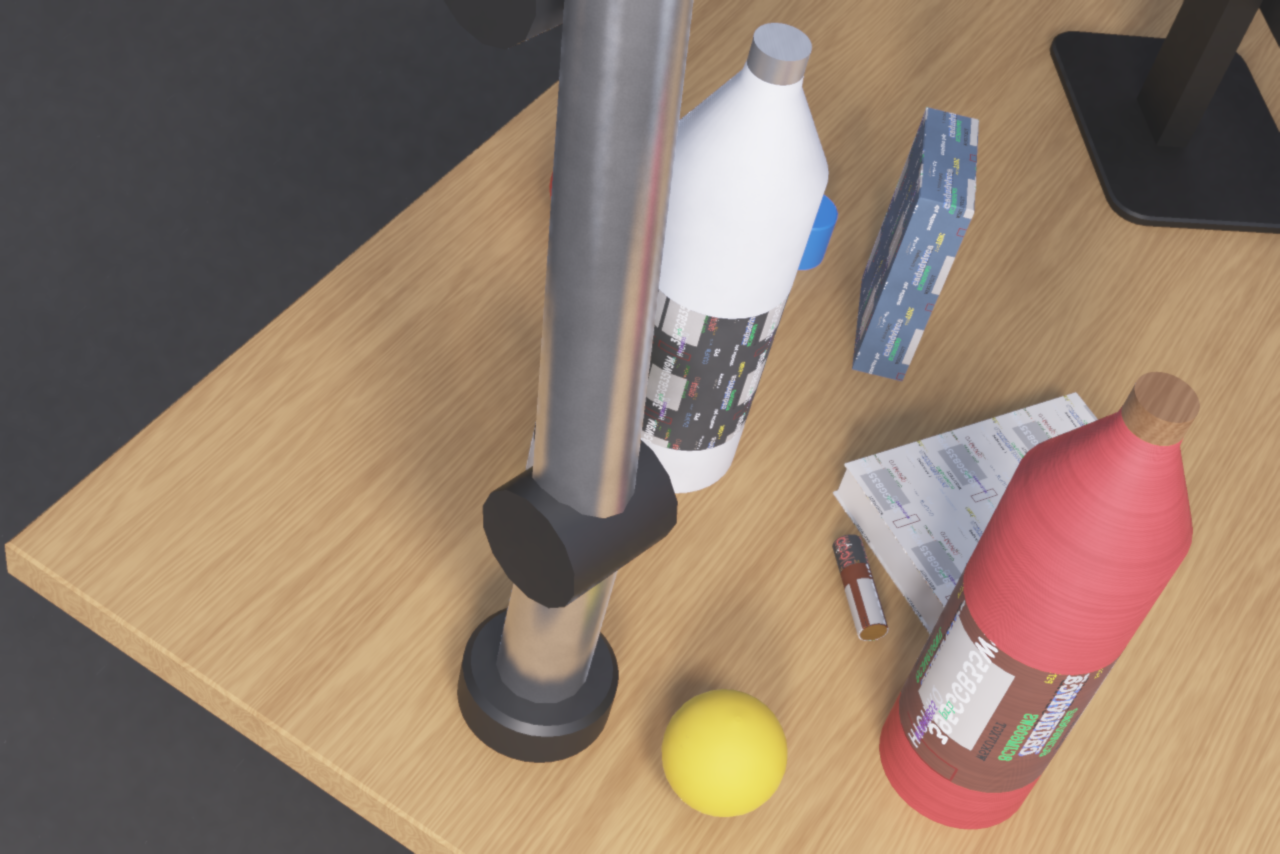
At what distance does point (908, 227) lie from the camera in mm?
1162

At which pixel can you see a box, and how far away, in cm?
(916,243), 117.0 cm

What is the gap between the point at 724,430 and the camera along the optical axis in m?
1.130

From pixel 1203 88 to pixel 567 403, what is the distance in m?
0.772

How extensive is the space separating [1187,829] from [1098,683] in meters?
0.171

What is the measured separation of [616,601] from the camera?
43.41 inches

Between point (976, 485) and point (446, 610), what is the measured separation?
337 mm

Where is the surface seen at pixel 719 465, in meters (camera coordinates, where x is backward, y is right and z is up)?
(-1.161, 0.048, -0.023)

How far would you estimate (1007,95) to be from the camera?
148.6 cm

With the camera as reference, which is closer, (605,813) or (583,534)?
(583,534)

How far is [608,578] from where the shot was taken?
3.075 feet

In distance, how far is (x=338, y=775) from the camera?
1.002m

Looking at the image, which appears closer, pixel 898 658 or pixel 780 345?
pixel 898 658

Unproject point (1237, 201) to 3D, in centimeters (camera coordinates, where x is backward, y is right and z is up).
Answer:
(-143.5, 44.9, 17.0)

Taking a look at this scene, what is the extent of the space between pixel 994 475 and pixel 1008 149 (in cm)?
35.9

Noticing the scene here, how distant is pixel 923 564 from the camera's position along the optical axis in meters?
1.124

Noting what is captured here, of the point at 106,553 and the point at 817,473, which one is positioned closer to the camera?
the point at 106,553

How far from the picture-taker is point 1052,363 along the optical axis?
4.259 ft
